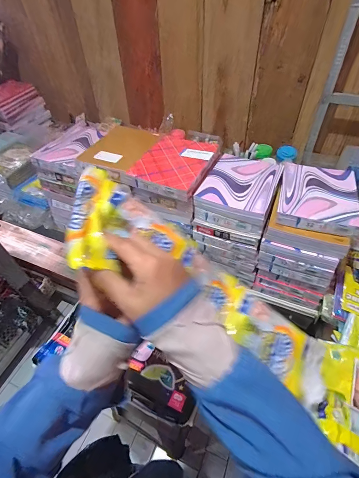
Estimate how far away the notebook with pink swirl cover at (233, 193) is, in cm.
65.1
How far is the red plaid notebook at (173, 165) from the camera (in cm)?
66.9
